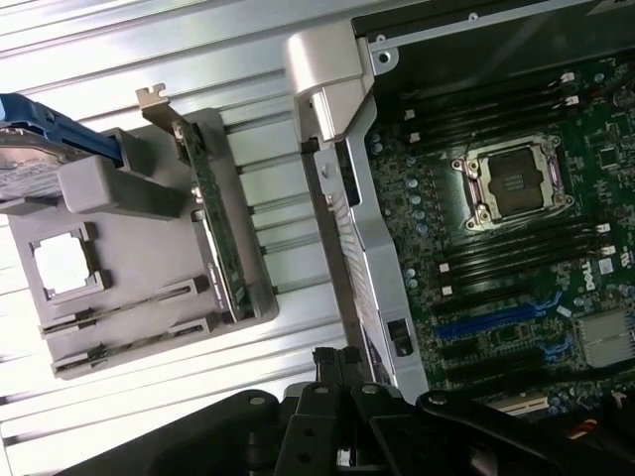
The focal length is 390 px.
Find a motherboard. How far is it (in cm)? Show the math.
Location: (503, 178)
Endpoints: (497, 84), (550, 415)
Apparent span = sqrt((550 - 497)^2 + (415 - 84)^2) = 335 px
True span ≈ 30.6 cm
Depth = focal length * true span / apparent span = 390 * 30.6 / 335 = 35.6 cm
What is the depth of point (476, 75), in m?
0.334
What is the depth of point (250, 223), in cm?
36.5
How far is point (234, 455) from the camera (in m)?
0.094
